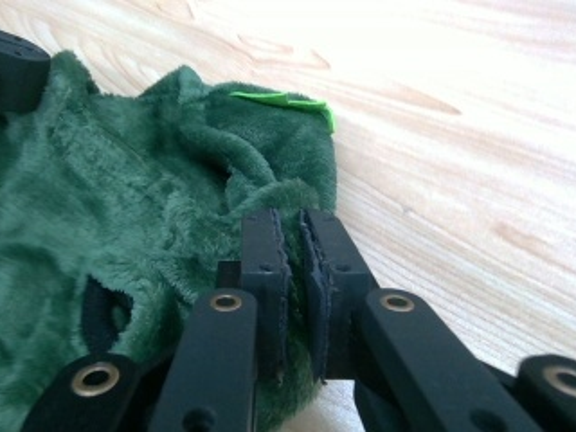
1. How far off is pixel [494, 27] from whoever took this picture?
22.6cm
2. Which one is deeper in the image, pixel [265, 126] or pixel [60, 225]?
Pixel [265, 126]
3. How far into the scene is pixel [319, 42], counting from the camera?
22.7cm
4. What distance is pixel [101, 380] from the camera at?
5.7cm
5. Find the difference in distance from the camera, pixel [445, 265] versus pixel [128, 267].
4.6cm
